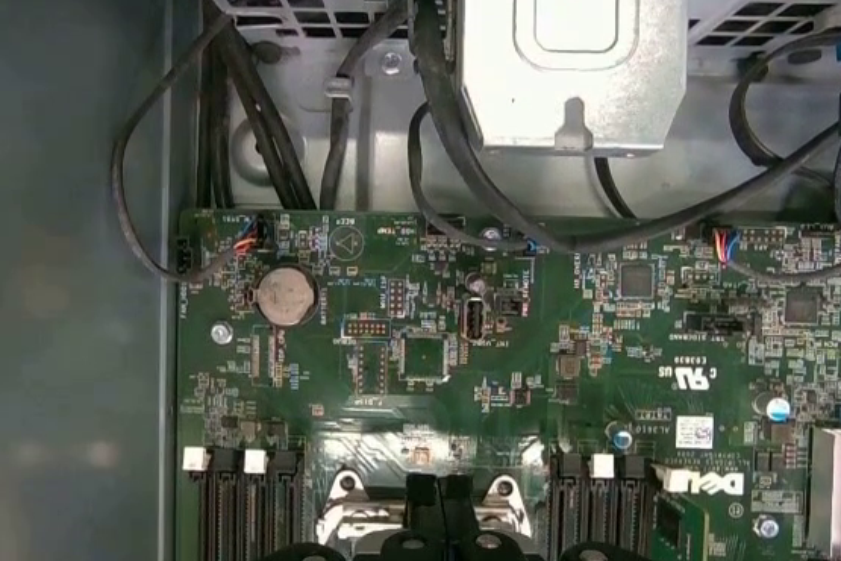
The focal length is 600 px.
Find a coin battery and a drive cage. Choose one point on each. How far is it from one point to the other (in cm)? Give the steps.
Coin battery: at (285, 294), depth: about 20.8 cm
Drive cage: at (576, 20), depth: about 12.8 cm
Offset across the image: about 10.0 cm
Depth offset = 20.8 - 12.8 = 8.0 cm
Straight-line distance = sqrt(offset across the image^2 + depth offset^2) = sqrt(10.0^2 + 8.0^2) = 12.8 cm
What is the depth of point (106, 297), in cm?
17.2
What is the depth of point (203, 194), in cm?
22.5
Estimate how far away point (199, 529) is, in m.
0.213
